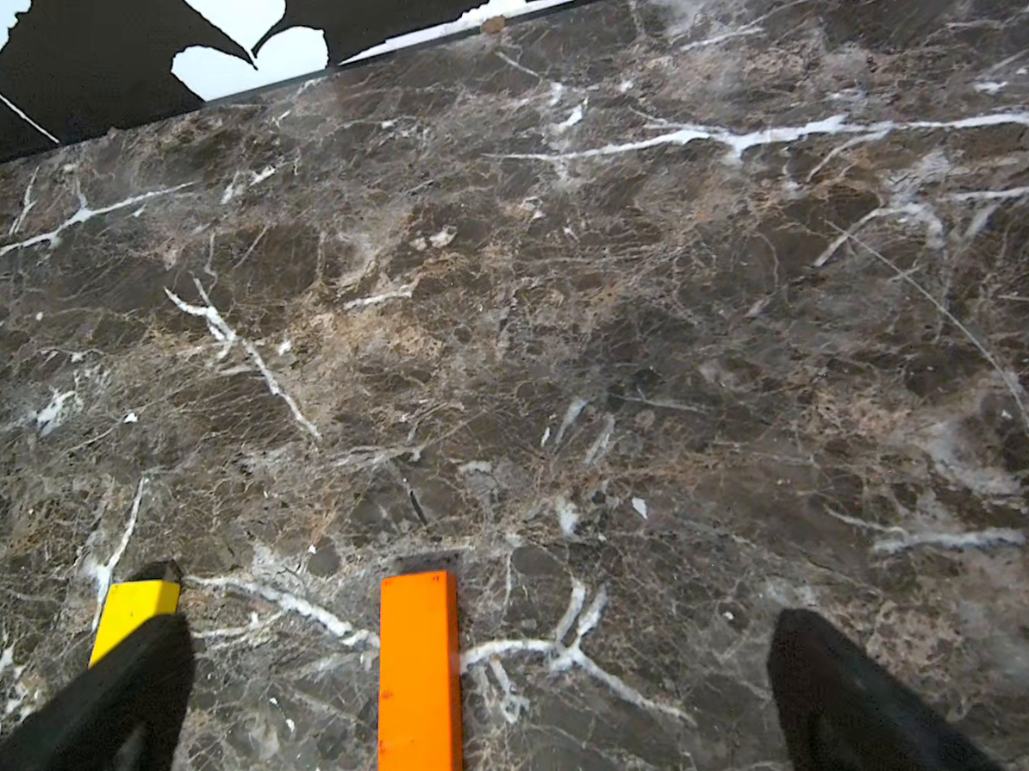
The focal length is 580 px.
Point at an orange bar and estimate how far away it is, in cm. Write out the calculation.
Pixel: (418, 680)
Edge pixels: (378, 690), (461, 690)
Size in pixels = 461 - 378 = 83 px
Actual size: about 3.3 cm
Distance from the camera = focal length * actual size / size in pixels = 580 * 3.3 / 83 = 23.1 cm
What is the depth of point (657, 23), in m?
0.38
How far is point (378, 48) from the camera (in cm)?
48.2
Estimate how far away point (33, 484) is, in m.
0.34
